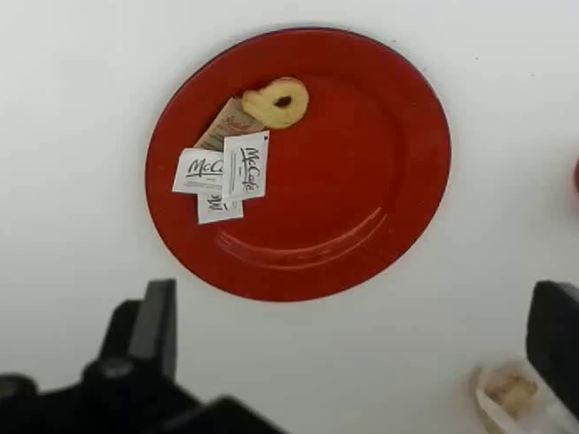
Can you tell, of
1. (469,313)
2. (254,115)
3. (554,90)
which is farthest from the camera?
(469,313)

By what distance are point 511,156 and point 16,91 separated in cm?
43.4

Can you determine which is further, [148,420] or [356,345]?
[356,345]

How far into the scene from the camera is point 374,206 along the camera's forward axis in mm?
605

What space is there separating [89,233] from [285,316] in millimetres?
217

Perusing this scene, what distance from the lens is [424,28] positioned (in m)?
0.530

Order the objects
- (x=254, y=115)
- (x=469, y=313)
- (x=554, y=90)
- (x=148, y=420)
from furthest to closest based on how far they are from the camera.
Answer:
(x=469, y=313) > (x=554, y=90) > (x=254, y=115) > (x=148, y=420)

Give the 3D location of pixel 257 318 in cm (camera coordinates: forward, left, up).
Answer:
(65.9, 3.3, -10.4)

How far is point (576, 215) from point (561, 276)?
0.072 m

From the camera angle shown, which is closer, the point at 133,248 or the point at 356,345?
the point at 133,248

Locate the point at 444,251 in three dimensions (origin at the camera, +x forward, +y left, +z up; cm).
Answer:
(64.7, -15.0, -3.4)

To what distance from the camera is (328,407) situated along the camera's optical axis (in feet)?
2.424

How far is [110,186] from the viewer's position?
560mm

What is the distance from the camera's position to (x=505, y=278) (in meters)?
0.676

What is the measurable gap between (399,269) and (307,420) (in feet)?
0.738

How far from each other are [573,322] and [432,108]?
0.414 meters

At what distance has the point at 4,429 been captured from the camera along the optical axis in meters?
0.091

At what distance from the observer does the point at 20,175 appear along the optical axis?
0.542 metres

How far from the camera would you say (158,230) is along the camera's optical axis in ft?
1.860

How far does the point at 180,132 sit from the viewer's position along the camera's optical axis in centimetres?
52.7

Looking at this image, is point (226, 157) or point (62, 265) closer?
point (226, 157)

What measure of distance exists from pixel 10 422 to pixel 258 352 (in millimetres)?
601

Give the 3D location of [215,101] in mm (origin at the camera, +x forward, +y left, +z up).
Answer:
(522, 61, 94)
